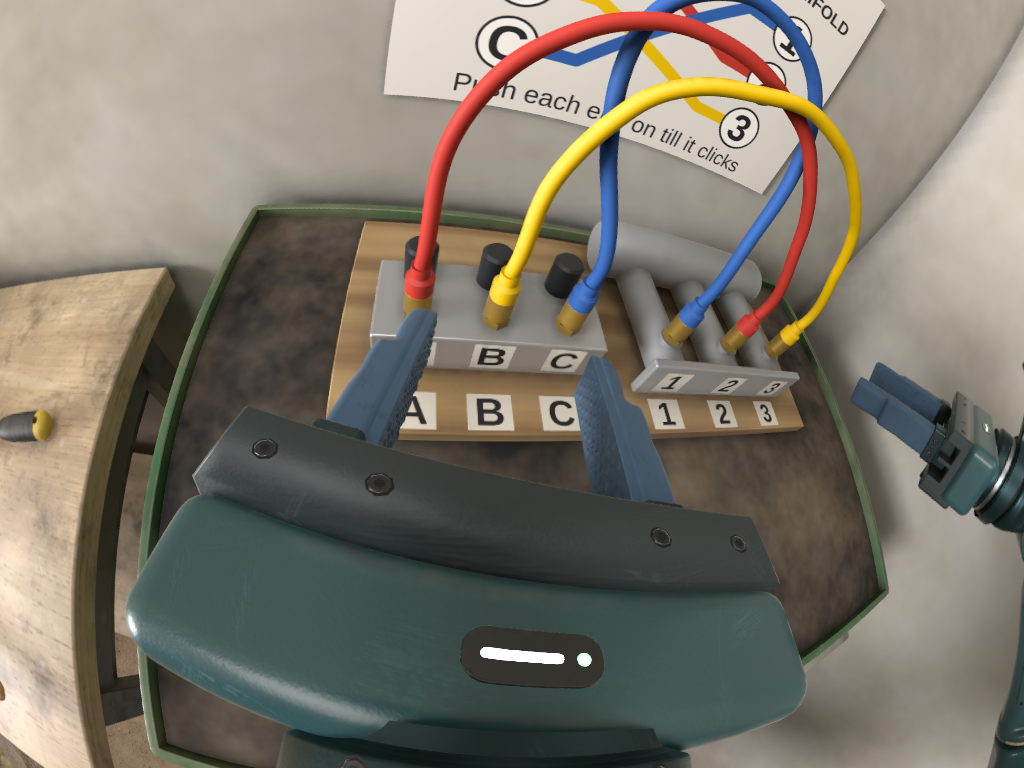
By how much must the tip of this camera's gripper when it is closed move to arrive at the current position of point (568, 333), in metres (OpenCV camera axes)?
(0.038, -0.022, 0.102)

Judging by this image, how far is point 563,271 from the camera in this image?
0.826 feet

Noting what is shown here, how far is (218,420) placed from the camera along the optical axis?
0.209 metres

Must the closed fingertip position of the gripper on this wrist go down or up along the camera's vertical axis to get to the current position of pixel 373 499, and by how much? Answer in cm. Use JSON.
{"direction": "down", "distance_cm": 2.9}

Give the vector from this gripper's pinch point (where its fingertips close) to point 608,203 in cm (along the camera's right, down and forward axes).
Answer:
(5.0, -7.9, 2.5)

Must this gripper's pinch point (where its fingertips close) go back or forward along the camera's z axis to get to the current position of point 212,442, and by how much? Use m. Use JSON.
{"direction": "forward", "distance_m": 0.048}

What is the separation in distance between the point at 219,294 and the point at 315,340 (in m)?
0.107

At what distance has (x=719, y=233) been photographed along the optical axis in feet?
1.389

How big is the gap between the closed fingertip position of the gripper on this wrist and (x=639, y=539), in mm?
100

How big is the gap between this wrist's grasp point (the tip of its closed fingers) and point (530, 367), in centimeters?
11.6

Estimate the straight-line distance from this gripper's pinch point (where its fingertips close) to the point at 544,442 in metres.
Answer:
0.125

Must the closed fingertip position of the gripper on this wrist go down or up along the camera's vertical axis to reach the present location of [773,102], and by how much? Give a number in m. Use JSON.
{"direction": "up", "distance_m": 0.113}

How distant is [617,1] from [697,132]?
15.6cm

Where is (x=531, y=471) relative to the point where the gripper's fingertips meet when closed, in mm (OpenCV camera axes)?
(14, 69, 98)

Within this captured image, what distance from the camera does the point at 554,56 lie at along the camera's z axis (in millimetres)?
237

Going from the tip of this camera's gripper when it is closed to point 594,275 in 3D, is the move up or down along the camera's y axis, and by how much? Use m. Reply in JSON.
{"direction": "up", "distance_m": 0.051}

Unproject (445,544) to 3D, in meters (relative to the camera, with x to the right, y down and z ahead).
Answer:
(-0.010, 0.023, 0.053)

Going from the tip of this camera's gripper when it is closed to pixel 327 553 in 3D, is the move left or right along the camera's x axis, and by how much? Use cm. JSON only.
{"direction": "left", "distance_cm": 2.4}

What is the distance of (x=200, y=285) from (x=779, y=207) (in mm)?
616

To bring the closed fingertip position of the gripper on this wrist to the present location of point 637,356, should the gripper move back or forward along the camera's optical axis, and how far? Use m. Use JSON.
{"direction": "forward", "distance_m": 0.159}
